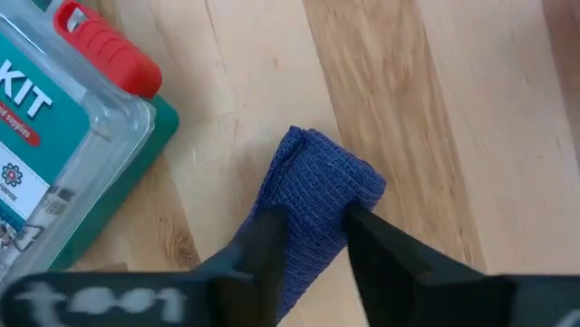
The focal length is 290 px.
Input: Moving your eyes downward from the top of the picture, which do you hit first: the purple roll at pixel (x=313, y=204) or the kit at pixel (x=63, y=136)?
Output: The kit
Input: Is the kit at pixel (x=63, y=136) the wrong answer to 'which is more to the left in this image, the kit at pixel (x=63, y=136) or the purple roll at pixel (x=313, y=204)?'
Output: No
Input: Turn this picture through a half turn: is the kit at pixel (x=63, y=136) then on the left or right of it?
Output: Right
